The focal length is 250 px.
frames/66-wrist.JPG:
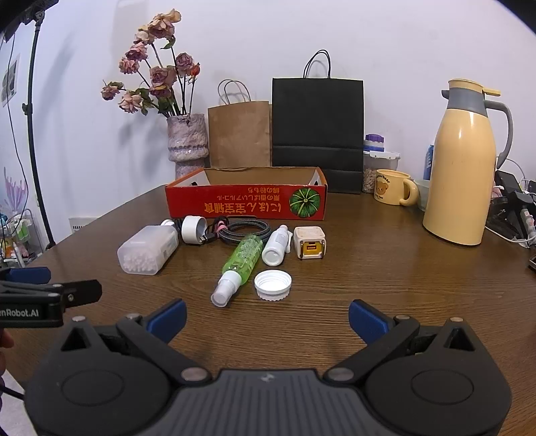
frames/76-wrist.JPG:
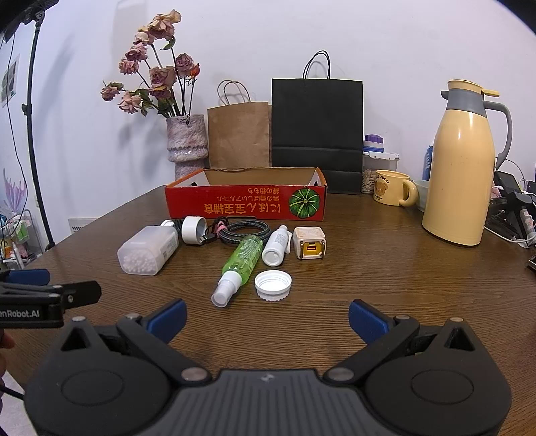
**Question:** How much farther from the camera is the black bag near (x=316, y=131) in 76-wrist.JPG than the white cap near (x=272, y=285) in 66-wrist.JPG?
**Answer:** 35.8 centimetres.

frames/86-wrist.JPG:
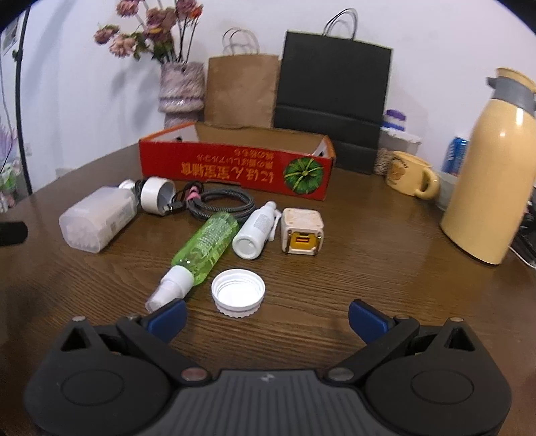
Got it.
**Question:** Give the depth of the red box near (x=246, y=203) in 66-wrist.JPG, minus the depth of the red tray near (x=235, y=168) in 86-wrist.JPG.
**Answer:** 11.0 centimetres.

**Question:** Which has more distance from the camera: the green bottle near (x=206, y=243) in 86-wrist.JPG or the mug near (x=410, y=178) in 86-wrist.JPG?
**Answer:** The mug.

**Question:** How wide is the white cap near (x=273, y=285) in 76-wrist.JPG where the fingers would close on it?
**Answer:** 4.1 centimetres.

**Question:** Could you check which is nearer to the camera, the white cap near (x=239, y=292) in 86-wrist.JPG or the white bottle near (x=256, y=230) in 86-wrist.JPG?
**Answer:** The white cap.

